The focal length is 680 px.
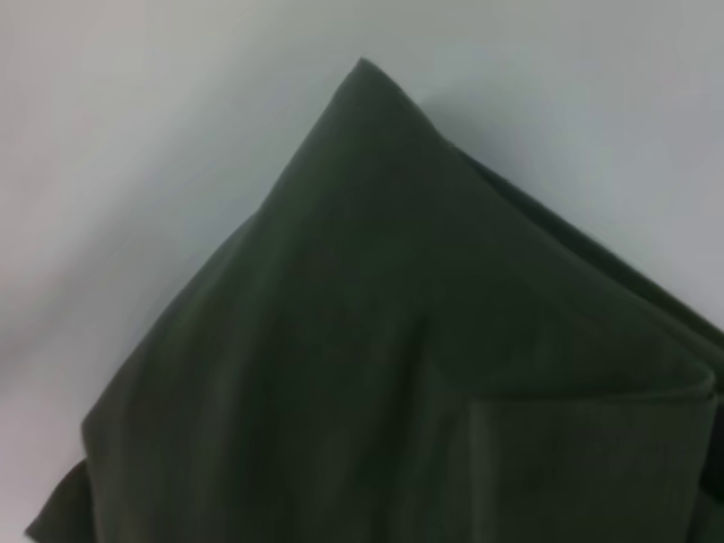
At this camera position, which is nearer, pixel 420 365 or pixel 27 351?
pixel 420 365

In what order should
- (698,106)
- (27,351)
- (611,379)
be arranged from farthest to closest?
1. (27,351)
2. (698,106)
3. (611,379)

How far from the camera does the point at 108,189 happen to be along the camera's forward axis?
0.328 m

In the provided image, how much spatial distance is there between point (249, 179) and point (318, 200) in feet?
0.225

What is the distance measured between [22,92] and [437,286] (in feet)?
0.824

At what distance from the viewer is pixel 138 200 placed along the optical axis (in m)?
0.322

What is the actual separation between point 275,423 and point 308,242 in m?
0.066

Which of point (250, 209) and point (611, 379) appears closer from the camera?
point (611, 379)

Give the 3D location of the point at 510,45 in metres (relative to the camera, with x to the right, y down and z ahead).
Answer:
(0.061, -0.098, 0.297)

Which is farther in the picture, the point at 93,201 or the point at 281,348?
the point at 93,201

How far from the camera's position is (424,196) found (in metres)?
0.251

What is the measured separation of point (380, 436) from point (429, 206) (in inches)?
3.29

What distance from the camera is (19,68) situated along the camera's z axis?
0.358m

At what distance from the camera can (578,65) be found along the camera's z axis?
0.944ft

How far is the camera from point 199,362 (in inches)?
9.75

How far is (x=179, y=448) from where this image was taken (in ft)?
0.789

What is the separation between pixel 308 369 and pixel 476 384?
5.9cm

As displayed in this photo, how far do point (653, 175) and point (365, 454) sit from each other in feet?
0.509

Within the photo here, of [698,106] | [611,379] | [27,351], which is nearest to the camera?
[611,379]

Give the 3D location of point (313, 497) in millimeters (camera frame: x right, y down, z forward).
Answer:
(-19, 76, 236)

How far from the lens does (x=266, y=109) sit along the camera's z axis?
31.7 centimetres

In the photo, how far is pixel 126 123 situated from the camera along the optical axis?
0.334 m

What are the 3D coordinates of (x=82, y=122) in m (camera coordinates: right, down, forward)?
(-0.141, -0.075, 0.340)
